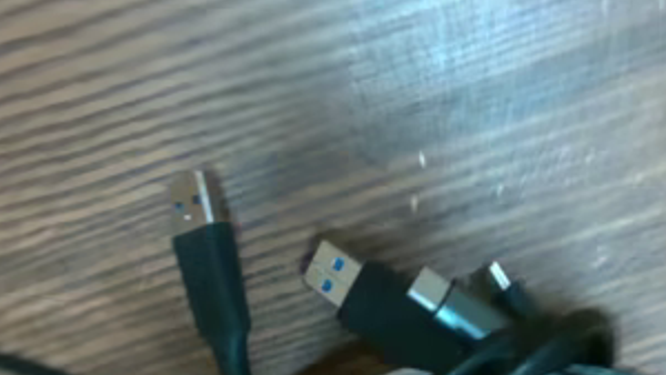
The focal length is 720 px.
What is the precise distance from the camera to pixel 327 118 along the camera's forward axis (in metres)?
0.173

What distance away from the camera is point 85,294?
0.585 ft

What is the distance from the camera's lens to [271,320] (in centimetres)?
17.6

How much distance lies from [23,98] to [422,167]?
0.097m

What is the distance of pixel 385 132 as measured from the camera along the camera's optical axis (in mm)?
172

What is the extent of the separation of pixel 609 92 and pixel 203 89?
0.095 meters

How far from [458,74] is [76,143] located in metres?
0.092

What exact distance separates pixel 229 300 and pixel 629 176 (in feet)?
0.324

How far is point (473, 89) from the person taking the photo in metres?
0.170

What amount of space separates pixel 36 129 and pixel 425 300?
101 millimetres

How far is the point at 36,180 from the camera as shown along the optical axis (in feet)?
0.583

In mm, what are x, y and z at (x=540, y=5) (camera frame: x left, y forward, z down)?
(-47, 168, -41)

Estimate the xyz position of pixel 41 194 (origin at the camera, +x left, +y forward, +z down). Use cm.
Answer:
(7.1, 17.8, 0.2)

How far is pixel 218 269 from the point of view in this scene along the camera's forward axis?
0.171 meters

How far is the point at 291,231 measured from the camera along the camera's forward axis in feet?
0.573

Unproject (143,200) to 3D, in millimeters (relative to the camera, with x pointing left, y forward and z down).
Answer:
(46, 176, 4)

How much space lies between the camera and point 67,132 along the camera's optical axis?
0.177 m

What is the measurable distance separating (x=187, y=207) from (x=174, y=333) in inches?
1.25
